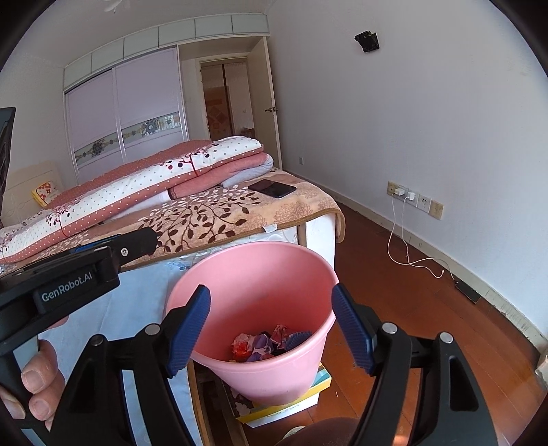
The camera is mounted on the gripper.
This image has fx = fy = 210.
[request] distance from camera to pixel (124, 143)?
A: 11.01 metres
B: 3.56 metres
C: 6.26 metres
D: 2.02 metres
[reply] D
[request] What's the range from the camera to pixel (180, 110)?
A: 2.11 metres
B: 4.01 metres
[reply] A
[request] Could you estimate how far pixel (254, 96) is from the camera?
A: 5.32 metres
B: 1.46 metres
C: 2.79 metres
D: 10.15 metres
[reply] C
